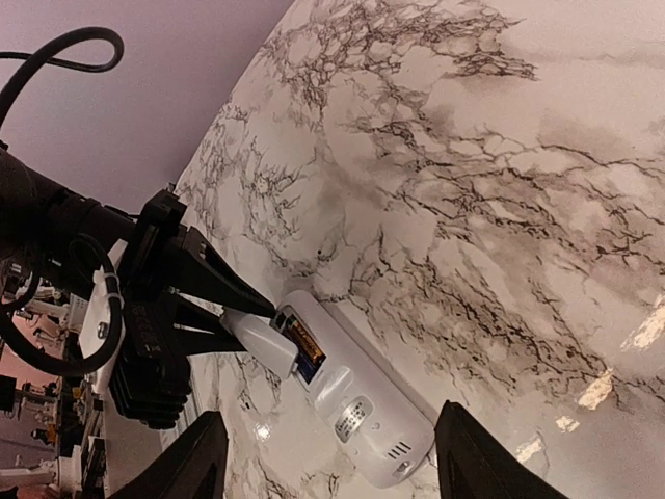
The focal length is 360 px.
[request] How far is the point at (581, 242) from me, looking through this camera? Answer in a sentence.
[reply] In this image, the depth of the point at (581, 242) is roughly 12.8 cm.
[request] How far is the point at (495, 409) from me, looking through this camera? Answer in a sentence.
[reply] In this image, the depth of the point at (495, 409) is roughly 13.4 cm.
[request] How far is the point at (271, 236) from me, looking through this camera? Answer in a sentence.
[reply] In this image, the depth of the point at (271, 236) is roughly 31.8 cm.
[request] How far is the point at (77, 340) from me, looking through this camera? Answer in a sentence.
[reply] In this image, the depth of the point at (77, 340) is roughly 282.3 cm.
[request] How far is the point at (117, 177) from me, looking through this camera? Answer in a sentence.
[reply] In this image, the depth of the point at (117, 177) is roughly 66.1 cm.
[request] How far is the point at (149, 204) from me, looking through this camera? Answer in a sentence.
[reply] In this image, the depth of the point at (149, 204) is roughly 16.8 cm.
